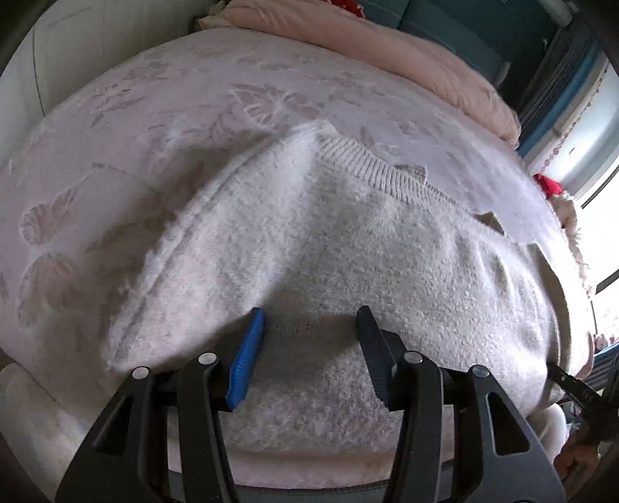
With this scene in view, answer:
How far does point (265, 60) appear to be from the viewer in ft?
1.168

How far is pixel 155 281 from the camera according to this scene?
0.097 m

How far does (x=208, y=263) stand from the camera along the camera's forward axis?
0.115 m

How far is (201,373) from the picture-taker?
0.203 feet

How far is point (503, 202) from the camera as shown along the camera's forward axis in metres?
0.357

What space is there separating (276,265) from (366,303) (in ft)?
0.181

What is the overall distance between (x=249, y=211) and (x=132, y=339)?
97mm

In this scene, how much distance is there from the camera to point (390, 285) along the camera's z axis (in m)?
0.139

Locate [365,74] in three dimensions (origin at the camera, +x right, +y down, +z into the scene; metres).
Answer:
(0.161, -0.486, 0.503)

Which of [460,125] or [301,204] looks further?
[460,125]

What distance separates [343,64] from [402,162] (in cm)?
48.6

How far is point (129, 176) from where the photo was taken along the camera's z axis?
0.475 feet

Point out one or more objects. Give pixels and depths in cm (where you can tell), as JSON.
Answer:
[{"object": "pink duvet", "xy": [387, 42]}, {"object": "fuzzy white knitted sweater", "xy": [348, 251], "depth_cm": 14.7}]

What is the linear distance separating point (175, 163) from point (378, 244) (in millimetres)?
170

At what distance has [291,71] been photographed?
1.139 ft

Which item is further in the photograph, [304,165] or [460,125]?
[460,125]

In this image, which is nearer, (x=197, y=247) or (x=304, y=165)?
(x=197, y=247)

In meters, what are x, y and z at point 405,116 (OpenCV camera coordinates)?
(0.190, -0.261, 0.374)
